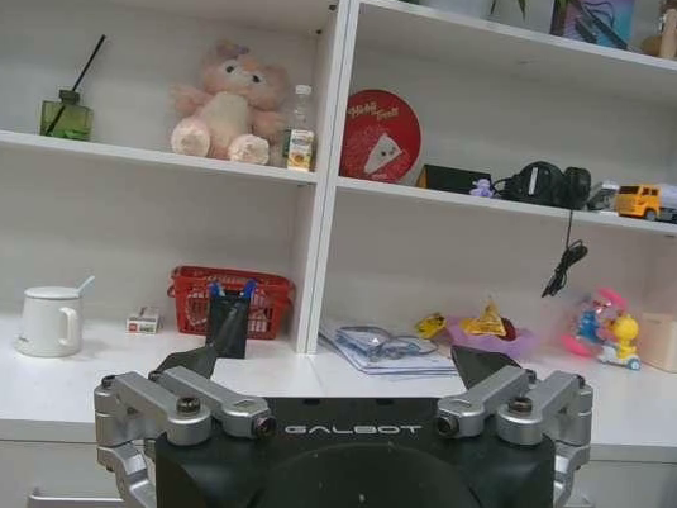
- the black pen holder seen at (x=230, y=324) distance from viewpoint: 81.8 centimetres
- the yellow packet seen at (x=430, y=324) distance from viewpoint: 111.3 centimetres
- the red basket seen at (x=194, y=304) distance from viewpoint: 92.3 centimetres
